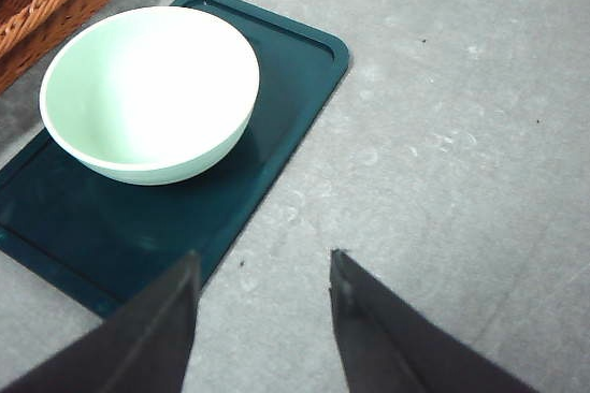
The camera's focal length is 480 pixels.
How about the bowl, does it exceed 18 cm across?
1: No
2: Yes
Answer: 1: No
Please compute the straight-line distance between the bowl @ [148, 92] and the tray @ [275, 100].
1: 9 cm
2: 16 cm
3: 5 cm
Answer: 1: 9 cm
